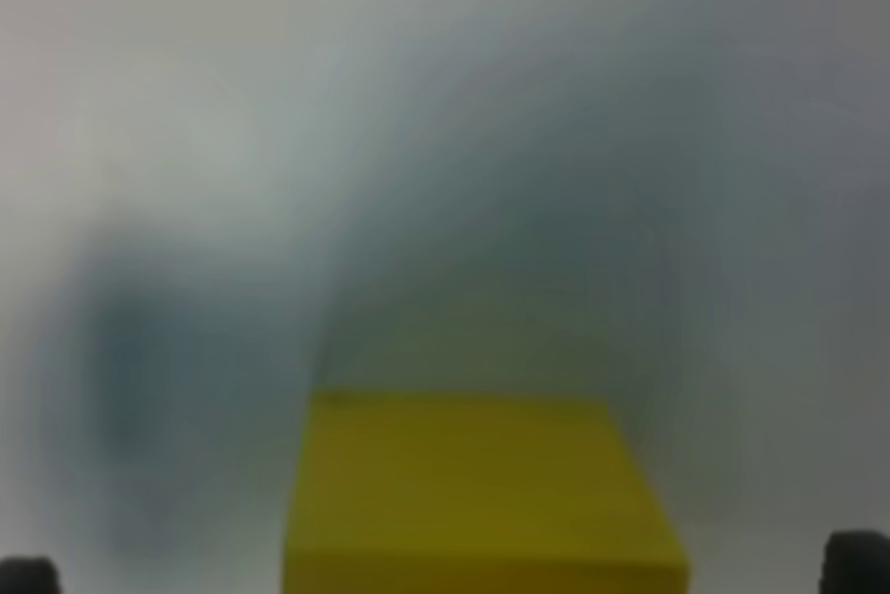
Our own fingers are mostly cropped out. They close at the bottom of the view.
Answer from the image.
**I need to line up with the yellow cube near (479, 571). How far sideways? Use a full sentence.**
The horizontal offset in the image from the tool tip to the yellow cube near (479, 571) is 0.5 centimeters to the right.

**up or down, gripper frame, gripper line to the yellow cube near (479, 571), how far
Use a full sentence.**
The gripper's vertical error to the yellow cube near (479, 571), expressed in its own frame, is 1.5 centimeters up.

